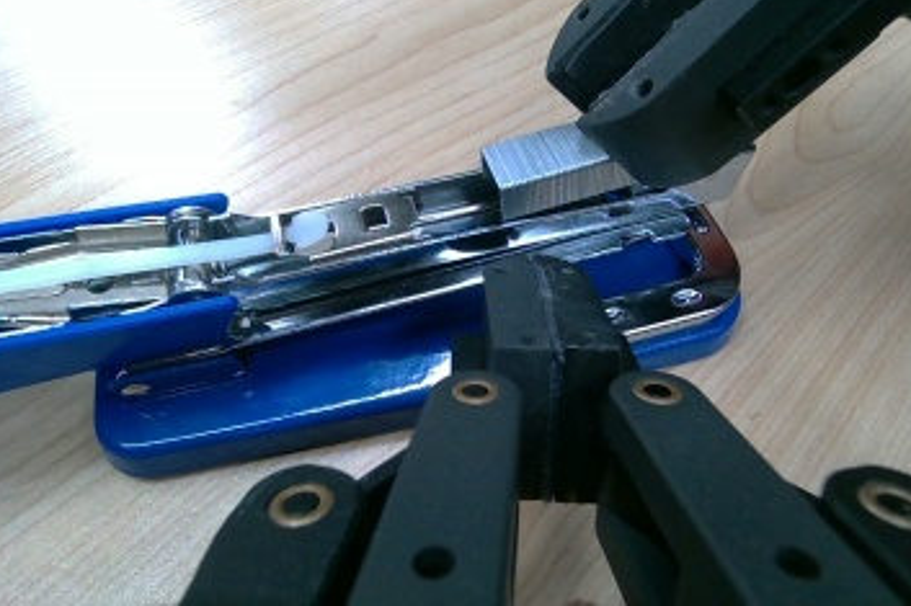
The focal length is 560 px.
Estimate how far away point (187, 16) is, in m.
0.187
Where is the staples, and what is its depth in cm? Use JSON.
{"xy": [553, 168], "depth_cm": 9.8}
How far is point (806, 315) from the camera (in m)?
0.135
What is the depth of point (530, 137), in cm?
10.2
